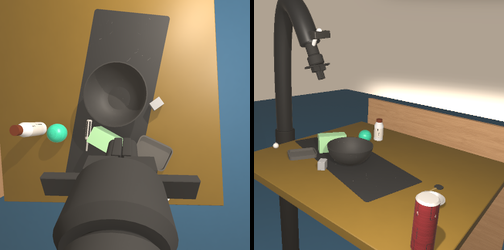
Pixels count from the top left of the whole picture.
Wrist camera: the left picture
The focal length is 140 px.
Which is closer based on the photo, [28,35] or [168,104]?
[168,104]

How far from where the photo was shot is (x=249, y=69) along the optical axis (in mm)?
1126

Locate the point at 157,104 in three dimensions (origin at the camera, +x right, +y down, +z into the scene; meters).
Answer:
(0.090, -0.058, 0.402)

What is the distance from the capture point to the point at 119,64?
385 mm

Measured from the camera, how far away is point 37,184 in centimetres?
49.6

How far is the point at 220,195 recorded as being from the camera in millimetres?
416

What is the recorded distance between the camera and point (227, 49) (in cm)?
114.3

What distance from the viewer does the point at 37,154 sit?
493 millimetres

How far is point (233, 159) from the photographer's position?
1158 mm

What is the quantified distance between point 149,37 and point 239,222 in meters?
1.547

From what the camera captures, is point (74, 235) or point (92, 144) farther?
point (92, 144)

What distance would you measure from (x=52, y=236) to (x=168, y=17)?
191.5 centimetres

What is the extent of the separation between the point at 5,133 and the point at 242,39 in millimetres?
1642

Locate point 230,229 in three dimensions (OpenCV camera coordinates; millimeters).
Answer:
(869, 862, 1176)

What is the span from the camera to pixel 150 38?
43.0 cm

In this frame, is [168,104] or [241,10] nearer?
[168,104]

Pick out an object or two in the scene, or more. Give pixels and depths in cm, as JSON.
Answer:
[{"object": "block", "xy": [101, 137], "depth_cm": 38.7}, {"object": "screwdriver", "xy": [88, 130], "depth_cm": 44.7}, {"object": "ball", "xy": [56, 133], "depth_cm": 42.1}, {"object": "bottle", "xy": [28, 129], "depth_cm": 41.1}, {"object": "tray", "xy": [154, 150], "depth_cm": 43.5}]

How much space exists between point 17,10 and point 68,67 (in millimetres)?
272
